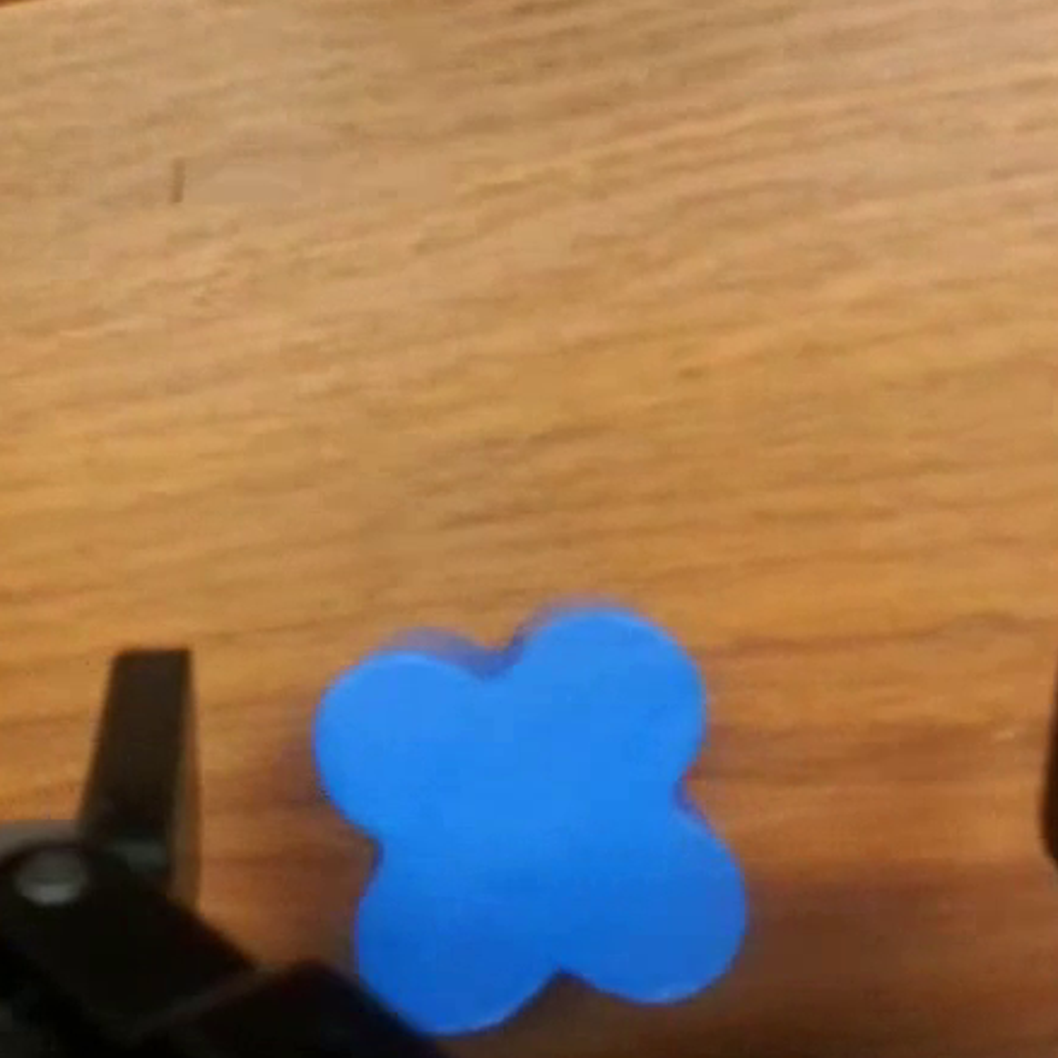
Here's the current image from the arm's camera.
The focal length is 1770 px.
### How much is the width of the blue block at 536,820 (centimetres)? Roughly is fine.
roughly 3 centimetres

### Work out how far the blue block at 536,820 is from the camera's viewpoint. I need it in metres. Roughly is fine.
0.17 metres, roughly.

